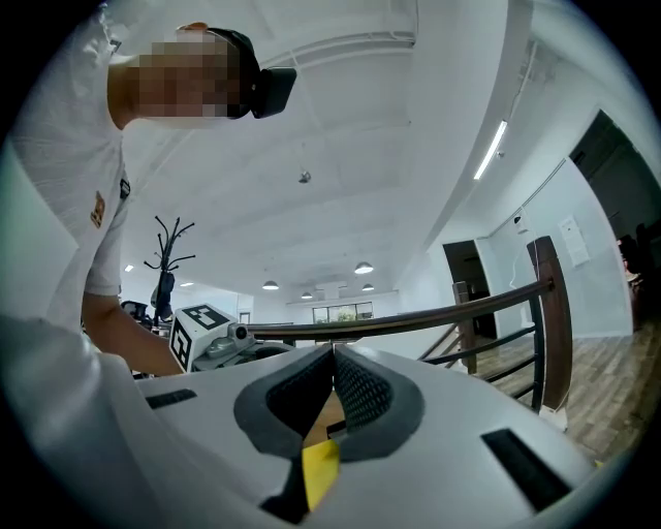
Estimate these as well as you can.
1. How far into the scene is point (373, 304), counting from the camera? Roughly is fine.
roughly 740 centimetres
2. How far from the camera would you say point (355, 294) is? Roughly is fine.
roughly 757 centimetres
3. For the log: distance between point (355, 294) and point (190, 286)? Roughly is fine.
roughly 902 centimetres
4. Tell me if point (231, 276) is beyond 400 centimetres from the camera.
yes
